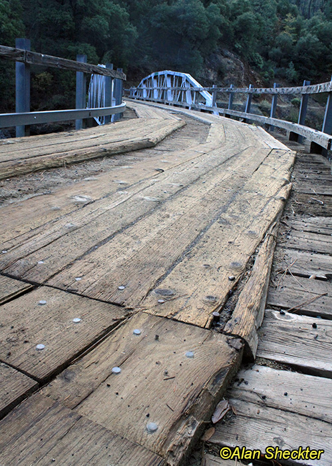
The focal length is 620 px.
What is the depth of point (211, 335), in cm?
274.5
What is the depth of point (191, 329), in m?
2.778
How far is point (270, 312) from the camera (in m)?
3.110
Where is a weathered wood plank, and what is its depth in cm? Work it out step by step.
Location: (154, 240)
Edge pixels: (78, 292), (264, 156)
Size in the image = sqrt((264 - 78)^2 + (292 - 156)^2) = 230 px
Physical size ≈ 130.0 cm
Distance from the camera = focal length * physical size / size in the image = 620 * 130.0 / 230 = 350.4 cm
